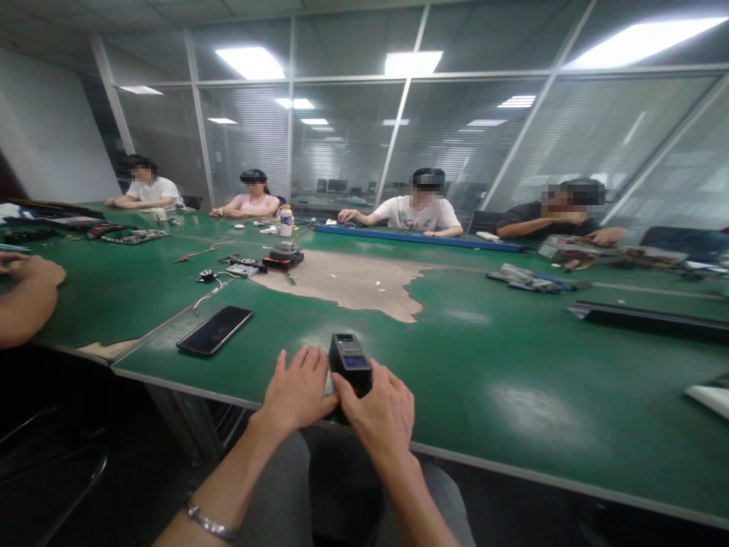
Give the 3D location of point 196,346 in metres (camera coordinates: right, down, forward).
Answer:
(-0.306, 0.179, 0.375)

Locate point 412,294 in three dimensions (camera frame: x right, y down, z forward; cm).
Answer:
(14.0, 8.5, 79.3)

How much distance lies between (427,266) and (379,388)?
0.826 metres

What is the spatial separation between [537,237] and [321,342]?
2.190m

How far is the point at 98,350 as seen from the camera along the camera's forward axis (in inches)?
13.01

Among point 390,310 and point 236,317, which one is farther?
point 390,310

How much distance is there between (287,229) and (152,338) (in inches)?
38.94

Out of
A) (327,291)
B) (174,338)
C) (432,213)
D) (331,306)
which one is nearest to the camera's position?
(174,338)

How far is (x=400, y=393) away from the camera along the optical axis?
1.165 ft

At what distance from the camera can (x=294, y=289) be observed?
0.671m

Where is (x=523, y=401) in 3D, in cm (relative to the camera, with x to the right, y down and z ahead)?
(24.7, 27.2, 45.5)

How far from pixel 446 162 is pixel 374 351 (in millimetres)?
8323

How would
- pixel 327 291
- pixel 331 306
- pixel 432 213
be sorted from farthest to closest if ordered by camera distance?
pixel 432 213 → pixel 327 291 → pixel 331 306

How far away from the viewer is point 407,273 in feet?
3.178

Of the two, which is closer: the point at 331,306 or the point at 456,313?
the point at 331,306

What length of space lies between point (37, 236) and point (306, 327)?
5.136ft

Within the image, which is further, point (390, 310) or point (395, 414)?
point (390, 310)

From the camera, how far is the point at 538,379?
0.515 m

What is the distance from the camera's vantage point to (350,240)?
1460 mm

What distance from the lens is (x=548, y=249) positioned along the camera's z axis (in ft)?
5.099

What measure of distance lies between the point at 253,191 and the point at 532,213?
2.253 meters

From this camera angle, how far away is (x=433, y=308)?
720 mm

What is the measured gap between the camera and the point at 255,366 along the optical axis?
368mm
